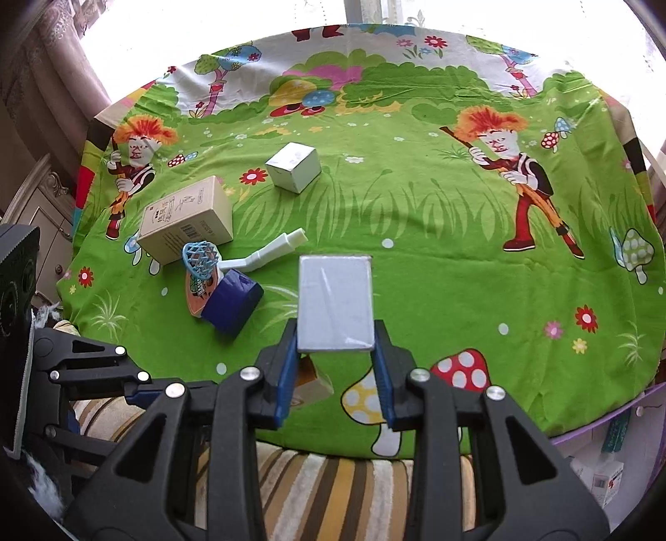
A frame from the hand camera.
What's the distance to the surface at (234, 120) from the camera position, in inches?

15.4 inches.

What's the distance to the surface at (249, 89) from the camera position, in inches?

15.6 inches.

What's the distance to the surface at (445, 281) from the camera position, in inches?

7.7 inches.

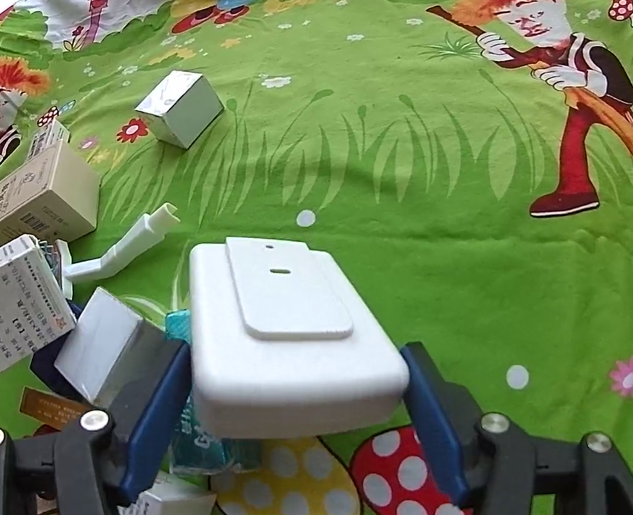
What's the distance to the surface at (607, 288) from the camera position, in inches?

5.3 inches.

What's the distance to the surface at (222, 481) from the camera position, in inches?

5.6 inches.

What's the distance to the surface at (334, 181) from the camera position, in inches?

7.8 inches.

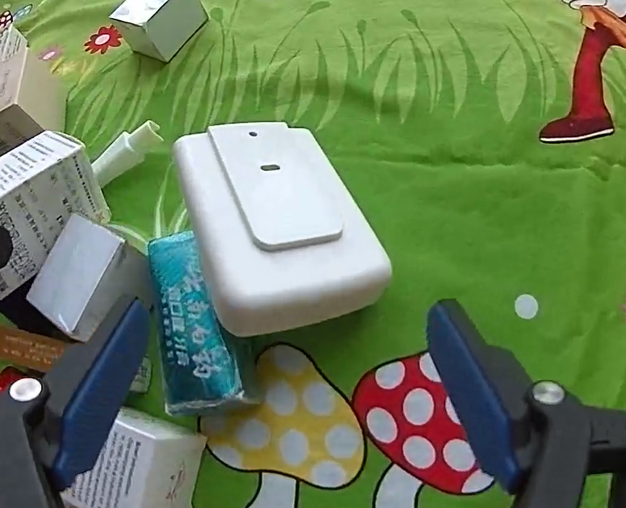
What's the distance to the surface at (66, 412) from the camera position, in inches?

2.8 inches.

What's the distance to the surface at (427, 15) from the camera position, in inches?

8.5 inches.

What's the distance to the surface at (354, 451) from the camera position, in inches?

6.1 inches.

